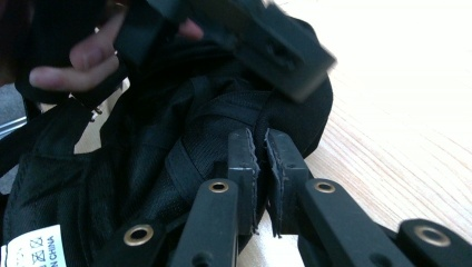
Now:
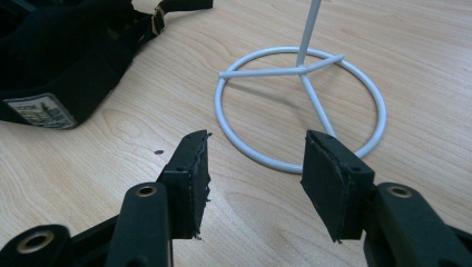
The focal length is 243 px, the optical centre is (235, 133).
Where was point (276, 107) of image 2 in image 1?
out of view
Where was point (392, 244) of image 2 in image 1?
on the gripper
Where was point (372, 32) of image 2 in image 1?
out of view
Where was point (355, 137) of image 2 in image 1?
out of view
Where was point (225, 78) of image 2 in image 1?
out of view
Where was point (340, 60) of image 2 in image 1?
out of view
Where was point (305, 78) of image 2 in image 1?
out of view
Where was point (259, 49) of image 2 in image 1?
out of view
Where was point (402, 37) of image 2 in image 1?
out of view
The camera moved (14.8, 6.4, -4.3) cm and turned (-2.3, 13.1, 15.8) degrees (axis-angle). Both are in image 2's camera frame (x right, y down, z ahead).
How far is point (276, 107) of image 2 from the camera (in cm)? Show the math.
In image 1: out of view, so can't triangulate
Depth by eye ≈ 19.7 cm
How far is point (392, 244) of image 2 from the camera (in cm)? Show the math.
In image 1: it moves with the camera, so can't triangulate
Depth by eye ≈ 5.5 cm
